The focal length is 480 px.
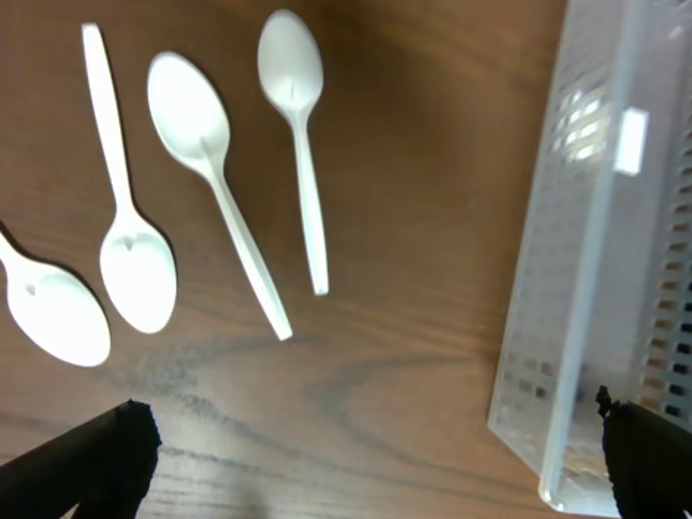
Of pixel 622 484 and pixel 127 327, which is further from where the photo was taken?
pixel 127 327

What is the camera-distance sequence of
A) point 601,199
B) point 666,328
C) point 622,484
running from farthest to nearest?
point 666,328, point 601,199, point 622,484

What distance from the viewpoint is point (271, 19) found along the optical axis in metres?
0.29

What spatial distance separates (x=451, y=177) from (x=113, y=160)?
19.9 cm

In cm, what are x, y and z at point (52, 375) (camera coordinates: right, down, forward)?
(-15.8, 6.3, 26.6)

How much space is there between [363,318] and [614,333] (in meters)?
0.18

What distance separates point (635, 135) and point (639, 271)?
3.78 inches

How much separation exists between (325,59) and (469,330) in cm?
19.2

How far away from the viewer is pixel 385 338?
0.976 ft

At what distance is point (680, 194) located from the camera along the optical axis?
309 millimetres

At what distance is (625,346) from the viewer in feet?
1.05

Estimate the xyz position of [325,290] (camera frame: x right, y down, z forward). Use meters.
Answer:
(-0.012, 0.019, 0.290)

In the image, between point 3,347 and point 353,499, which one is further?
point 353,499

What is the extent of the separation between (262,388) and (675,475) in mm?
241

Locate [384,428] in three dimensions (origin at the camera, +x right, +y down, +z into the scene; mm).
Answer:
(24, 106, 297)

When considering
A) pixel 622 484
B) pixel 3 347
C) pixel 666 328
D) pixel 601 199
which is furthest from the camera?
pixel 666 328

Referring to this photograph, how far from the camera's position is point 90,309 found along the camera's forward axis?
26.6 cm

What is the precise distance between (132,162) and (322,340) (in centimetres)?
14.8

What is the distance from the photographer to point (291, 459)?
0.29 meters

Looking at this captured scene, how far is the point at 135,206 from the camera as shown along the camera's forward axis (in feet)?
0.90

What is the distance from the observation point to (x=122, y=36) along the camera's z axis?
10.75 inches

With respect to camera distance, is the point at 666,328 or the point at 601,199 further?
the point at 666,328

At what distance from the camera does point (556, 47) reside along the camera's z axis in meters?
0.32
